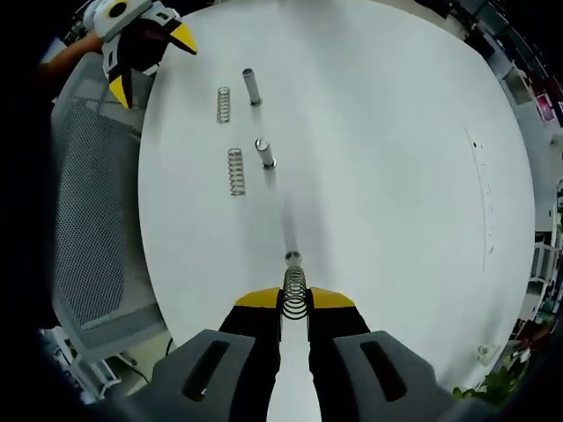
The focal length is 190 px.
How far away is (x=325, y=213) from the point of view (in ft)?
0.647

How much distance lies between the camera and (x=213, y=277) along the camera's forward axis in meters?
0.200

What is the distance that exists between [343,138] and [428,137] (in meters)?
0.145

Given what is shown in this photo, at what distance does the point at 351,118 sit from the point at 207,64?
0.240 m

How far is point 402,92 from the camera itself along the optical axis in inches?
7.88

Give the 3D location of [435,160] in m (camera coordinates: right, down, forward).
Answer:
(0.221, -0.072, 0.194)

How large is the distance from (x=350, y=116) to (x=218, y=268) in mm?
243

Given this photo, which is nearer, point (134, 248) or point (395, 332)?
point (395, 332)

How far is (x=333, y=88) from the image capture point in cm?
20.4

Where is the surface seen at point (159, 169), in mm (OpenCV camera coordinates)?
(-165, -55, 210)

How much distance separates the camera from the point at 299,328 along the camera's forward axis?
0.631ft

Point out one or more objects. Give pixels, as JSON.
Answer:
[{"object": "mesh chair", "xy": [88, 221]}]

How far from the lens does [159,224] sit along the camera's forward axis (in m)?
0.206

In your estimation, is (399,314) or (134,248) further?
(134,248)

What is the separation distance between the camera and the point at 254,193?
202 mm

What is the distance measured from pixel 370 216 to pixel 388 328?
161 millimetres

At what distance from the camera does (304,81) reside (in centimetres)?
20.6
